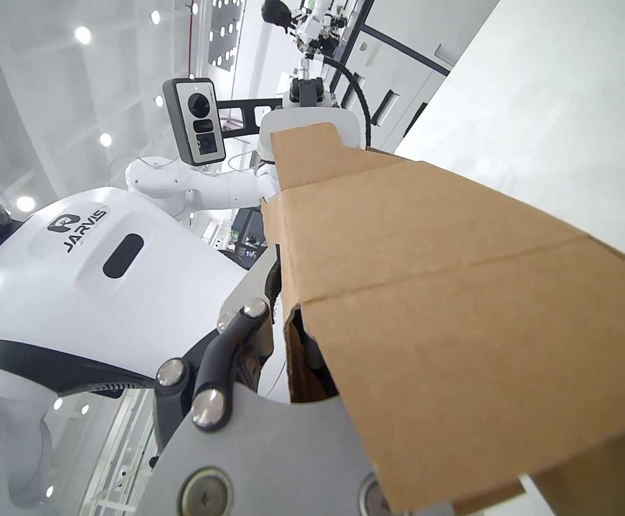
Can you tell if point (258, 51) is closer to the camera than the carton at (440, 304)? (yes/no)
No
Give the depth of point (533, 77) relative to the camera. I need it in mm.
310 mm
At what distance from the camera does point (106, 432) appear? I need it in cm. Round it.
406 cm
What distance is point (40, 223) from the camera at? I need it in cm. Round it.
27 cm
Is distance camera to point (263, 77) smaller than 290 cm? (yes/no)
No
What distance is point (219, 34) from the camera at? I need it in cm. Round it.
477 cm
